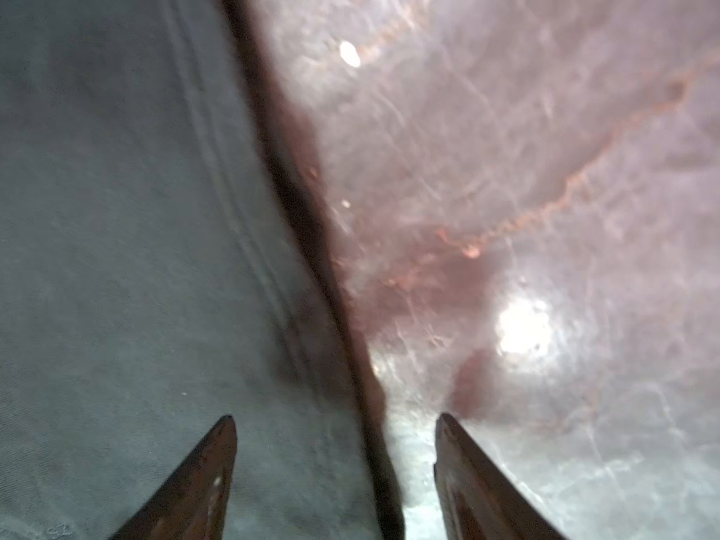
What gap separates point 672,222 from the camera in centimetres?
8.5

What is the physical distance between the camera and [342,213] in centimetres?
9.8

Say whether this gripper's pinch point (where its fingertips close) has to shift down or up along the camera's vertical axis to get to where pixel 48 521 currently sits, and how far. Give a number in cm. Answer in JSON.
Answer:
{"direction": "down", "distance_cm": 6.1}

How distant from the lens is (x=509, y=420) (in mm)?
105

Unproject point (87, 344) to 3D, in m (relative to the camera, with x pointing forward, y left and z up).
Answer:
(0.108, 0.106, -0.027)

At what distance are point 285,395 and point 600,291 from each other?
0.106 metres

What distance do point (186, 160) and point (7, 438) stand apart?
146 millimetres

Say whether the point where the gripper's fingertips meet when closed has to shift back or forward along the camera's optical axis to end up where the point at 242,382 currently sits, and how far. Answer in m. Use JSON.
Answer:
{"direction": "forward", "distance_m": 0.019}

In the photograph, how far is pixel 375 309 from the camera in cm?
10.4

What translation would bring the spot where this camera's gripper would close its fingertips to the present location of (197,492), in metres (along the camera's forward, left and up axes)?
(-0.028, 0.026, 0.001)

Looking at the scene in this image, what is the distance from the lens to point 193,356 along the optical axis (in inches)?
4.29

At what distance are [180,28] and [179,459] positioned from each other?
0.485 feet

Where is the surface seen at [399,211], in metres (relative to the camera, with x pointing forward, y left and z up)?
(0.095, -0.012, 0.017)

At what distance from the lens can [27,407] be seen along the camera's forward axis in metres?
0.118

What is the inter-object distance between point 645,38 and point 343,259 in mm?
91

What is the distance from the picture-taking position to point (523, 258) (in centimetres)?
9.3

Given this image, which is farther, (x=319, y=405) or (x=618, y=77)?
(x=319, y=405)

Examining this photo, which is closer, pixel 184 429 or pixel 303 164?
pixel 303 164

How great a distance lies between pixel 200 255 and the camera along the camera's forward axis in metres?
0.099

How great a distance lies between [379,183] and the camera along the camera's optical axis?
9.4 centimetres

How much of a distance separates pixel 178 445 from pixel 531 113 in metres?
0.163

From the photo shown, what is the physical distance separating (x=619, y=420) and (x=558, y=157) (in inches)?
2.96

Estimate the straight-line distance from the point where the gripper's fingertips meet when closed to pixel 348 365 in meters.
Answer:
0.022

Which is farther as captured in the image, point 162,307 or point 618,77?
point 162,307

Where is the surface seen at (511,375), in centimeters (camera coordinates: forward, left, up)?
(10.2, -4.7, -3.1)
